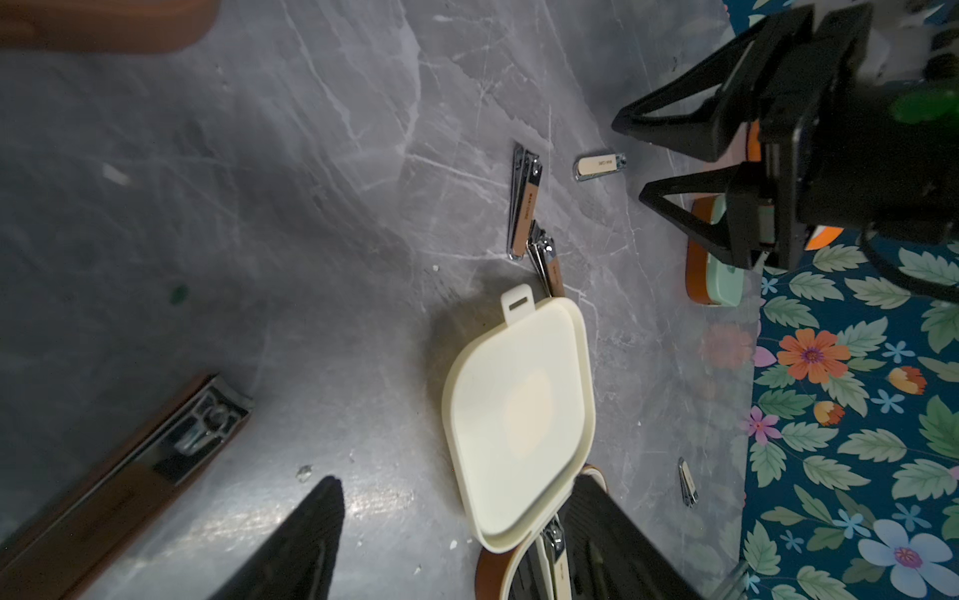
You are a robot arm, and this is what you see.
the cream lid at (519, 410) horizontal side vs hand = right
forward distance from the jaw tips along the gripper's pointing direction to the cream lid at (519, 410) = 8.1 cm
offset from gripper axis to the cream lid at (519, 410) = 3.2 cm right / 4.9 cm down
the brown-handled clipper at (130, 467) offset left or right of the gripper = 8.5 cm left
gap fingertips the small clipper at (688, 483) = 40.4 cm
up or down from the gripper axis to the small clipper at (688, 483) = down
